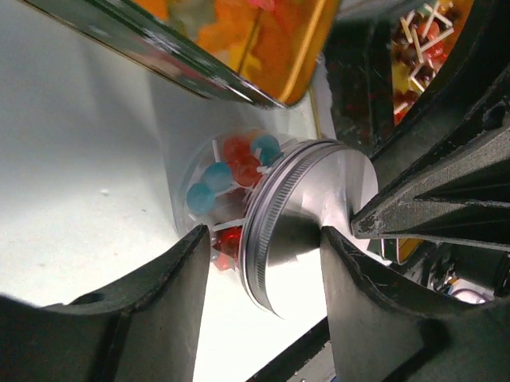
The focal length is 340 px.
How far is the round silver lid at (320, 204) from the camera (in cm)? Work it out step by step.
Real size ~ 7.7 cm
Opposite edges: (259, 305), (354, 149)
Size in pixels = sqrt((354 - 259)**2 + (305 - 149)**2) = 183 px
Depth = focal length * real size / size in pixels = 340 * 7.7 / 183 = 14.3 cm
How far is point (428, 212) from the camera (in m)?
0.151
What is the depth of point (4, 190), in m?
0.120
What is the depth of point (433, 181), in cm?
14.0
